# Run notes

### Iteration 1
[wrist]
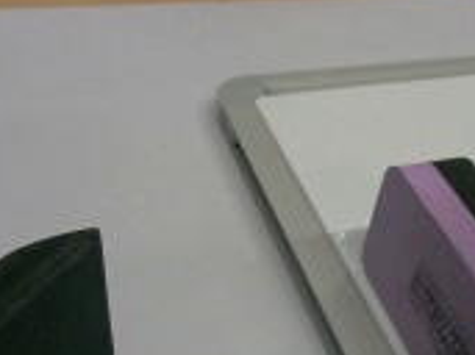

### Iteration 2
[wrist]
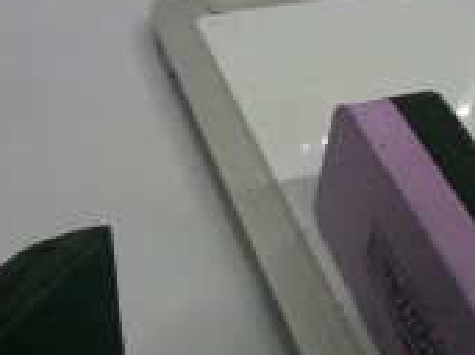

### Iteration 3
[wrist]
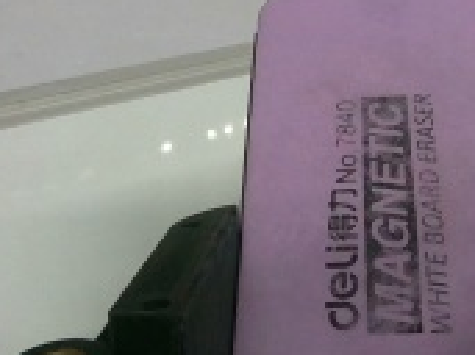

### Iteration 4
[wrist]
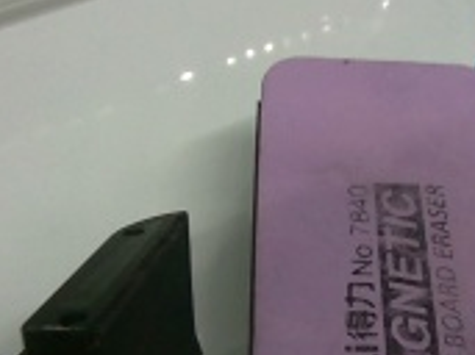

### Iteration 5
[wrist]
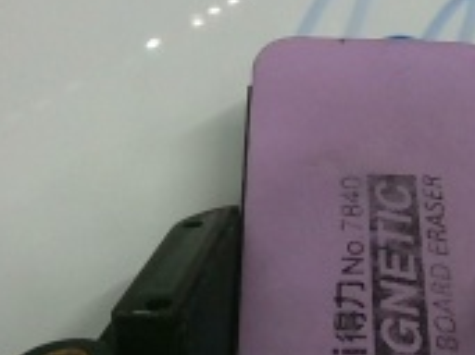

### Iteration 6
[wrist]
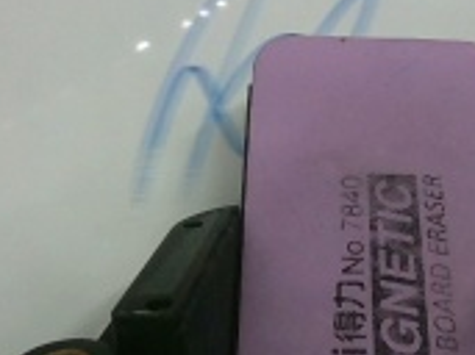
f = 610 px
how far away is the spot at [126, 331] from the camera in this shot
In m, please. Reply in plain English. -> The z-distance from the camera to the spot at [126, 331] is 0.070 meters.
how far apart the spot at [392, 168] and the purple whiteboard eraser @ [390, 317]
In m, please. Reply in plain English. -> The segment joining the spot at [392, 168] and the purple whiteboard eraser @ [390, 317] has a length of 0.025 meters.
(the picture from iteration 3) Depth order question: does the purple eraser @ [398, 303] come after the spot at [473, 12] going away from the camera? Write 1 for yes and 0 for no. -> 0
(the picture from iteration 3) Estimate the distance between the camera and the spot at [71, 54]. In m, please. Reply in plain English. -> The spot at [71, 54] appears at a camera distance of 0.272 meters.
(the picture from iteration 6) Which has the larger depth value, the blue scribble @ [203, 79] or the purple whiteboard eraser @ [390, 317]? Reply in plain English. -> Of the blue scribble @ [203, 79] and the purple whiteboard eraser @ [390, 317], the one with the larger depth is the blue scribble.
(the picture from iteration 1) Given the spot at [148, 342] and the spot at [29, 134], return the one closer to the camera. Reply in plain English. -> Of the spot at [148, 342] and the spot at [29, 134], the one in front from the camera's view is the spot at [148, 342].
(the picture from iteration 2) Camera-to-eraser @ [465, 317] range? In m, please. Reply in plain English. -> In camera coordinates, the eraser @ [465, 317] has a depth of 0.116 meters.
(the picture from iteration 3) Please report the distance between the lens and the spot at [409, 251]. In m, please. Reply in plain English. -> From where the picture was taken, the spot at [409, 251] is about 0.091 meters away.
